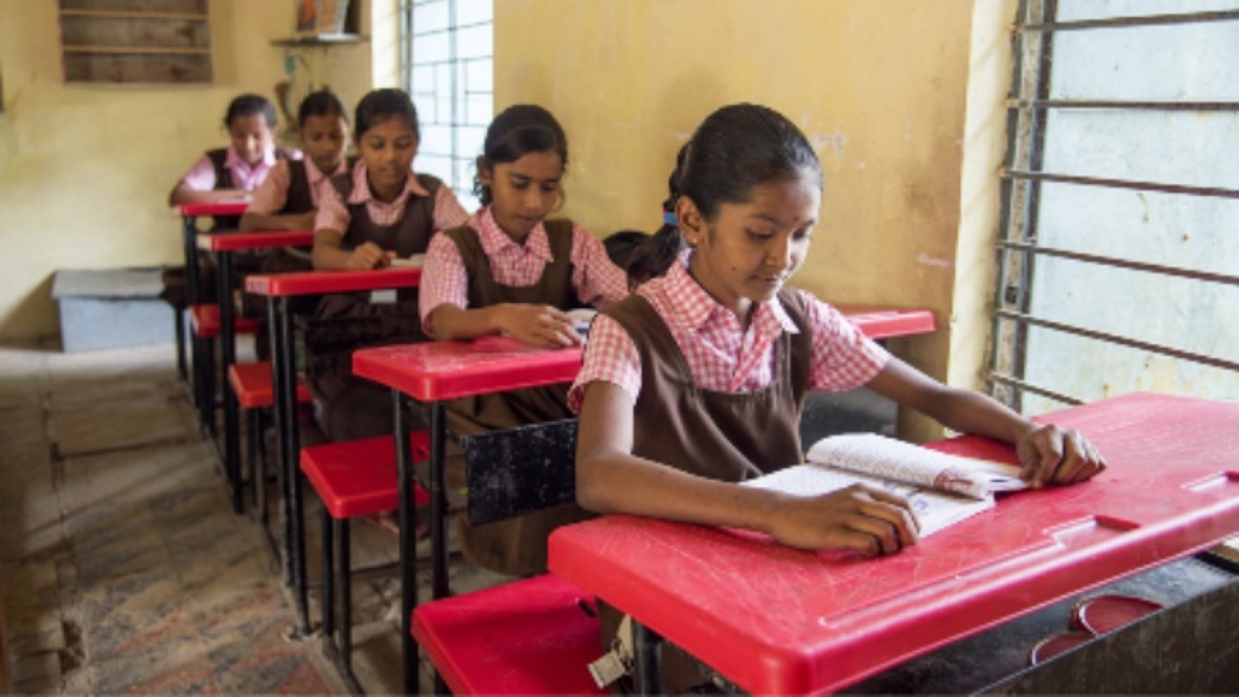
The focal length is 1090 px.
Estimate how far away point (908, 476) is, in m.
1.188
